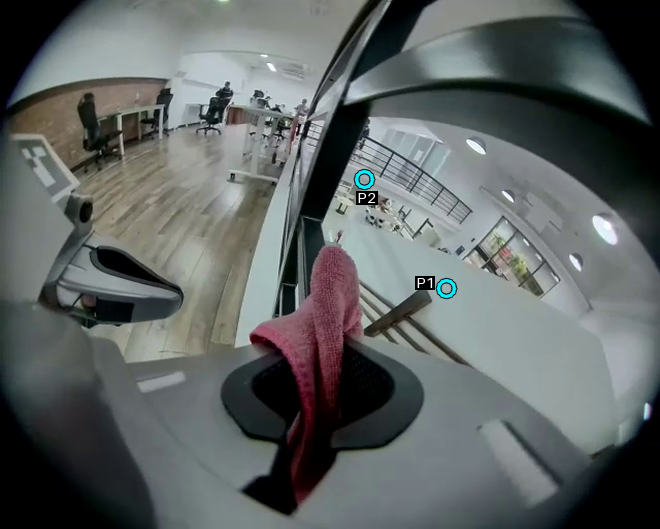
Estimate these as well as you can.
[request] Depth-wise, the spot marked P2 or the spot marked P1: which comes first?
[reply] the spot marked P1
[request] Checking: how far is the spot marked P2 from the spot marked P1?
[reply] 3.67 m
